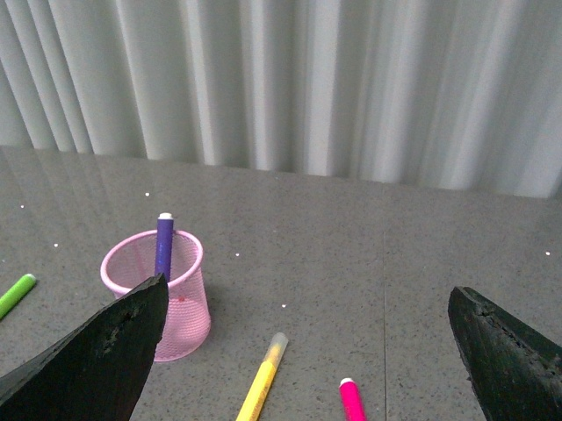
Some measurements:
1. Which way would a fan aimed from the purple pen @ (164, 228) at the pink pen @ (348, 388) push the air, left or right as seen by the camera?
right
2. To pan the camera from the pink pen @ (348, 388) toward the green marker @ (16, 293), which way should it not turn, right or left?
right
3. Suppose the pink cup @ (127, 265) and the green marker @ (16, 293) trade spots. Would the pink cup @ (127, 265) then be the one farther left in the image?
yes
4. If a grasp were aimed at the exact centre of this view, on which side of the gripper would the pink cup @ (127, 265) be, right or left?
left
